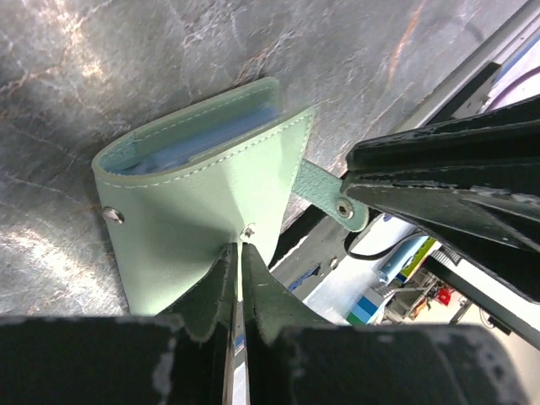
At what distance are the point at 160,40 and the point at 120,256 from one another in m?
0.071

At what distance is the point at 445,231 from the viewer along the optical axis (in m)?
0.130

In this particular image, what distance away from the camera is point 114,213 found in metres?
0.103

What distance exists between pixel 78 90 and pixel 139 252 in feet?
0.181

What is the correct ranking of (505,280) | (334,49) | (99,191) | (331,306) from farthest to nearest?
(331,306) > (334,49) > (505,280) > (99,191)

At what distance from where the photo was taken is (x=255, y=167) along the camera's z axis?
0.122 metres

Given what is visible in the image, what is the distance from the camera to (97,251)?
0.393 feet

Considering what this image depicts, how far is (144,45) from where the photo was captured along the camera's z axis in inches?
3.54

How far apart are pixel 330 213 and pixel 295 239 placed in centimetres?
10.8

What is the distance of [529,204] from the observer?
0.102 m

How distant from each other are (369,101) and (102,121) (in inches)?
6.06

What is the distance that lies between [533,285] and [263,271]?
0.298ft

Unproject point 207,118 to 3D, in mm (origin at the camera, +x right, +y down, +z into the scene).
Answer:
(-21, -27, 118)

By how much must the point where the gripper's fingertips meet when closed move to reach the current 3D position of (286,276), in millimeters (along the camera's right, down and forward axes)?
(25, 37, 130)

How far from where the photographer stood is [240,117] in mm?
129

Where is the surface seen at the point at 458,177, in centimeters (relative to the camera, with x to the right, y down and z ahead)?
(5.1, -0.7, 10.2)

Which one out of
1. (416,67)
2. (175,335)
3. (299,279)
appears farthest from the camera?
(299,279)

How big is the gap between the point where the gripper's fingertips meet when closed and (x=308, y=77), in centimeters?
7.6

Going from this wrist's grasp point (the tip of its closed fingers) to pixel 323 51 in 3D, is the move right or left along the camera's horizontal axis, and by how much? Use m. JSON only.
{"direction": "right", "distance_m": 0.034}

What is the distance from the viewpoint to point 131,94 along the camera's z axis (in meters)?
0.095

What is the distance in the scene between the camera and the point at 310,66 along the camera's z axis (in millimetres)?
148

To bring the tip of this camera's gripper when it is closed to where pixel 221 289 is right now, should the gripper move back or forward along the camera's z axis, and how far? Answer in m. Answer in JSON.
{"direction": "back", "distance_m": 0.057}

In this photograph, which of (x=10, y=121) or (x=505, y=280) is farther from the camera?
(x=505, y=280)

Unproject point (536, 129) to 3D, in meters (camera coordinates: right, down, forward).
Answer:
(0.067, -0.018, 0.096)

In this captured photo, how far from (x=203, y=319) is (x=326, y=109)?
0.427ft

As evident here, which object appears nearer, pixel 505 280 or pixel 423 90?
pixel 505 280

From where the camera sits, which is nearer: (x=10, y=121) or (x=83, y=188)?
(x=10, y=121)
